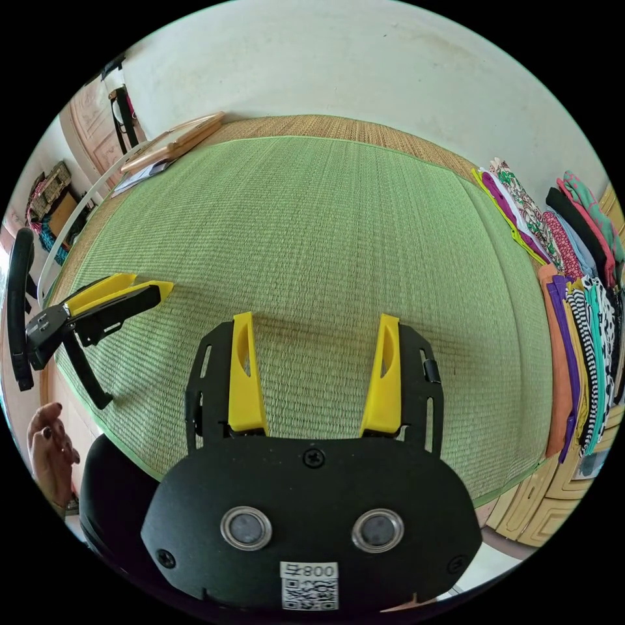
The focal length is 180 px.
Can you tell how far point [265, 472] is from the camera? 4.1 cm
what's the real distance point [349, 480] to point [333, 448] 1.1 cm
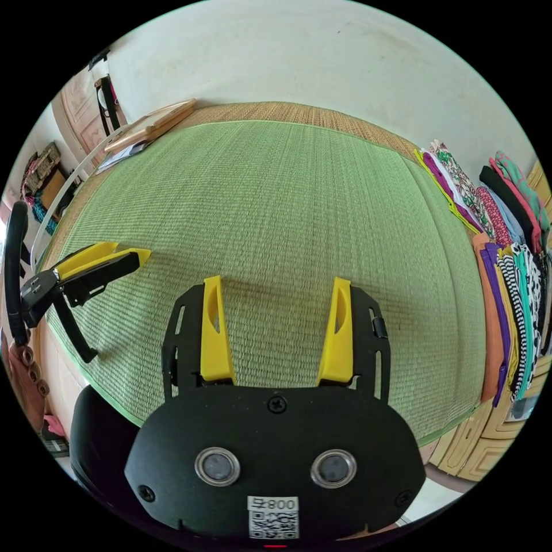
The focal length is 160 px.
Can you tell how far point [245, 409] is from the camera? 4.4 cm
